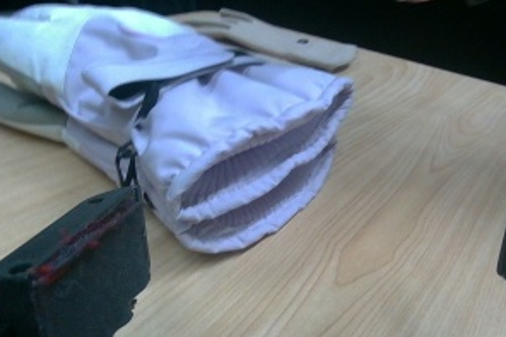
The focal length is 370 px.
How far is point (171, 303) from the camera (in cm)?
15.2
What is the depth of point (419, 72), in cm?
42.8
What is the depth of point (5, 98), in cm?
24.8
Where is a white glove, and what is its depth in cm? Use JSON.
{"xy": [229, 132], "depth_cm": 16.0}
